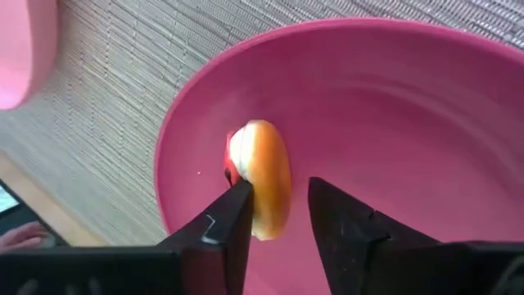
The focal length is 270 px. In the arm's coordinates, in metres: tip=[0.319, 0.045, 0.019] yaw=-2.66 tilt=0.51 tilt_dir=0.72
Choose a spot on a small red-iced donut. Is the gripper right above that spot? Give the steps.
Small red-iced donut: at (261, 177)
Spot straight below the gripper: (287, 193)
Gap right in the image ≈ -0.006 m
Gap up in the image ≈ 0.013 m
Image right, in the arm's axes = (cos(yaw), sin(yaw)) = (cos(-2.66), sin(-2.66)) = (-0.886, -0.463)
Image up, in the arm's axes = (-sin(yaw), cos(yaw)) = (0.463, -0.886)
Move = gap right * image right + gap up * image up = -0.006 * (-0.886, -0.463) + 0.013 * (0.463, -0.886) = (0.011, -0.009) m
Target = tip + move = (0.319, 0.045) + (0.011, -0.009) = (0.330, 0.036) m
Distance to move = sqrt(0.011^2 + (-0.009)^2) = 0.014 m
Lined up (within 0.02 m)? 0.014 < 0.02, so yes
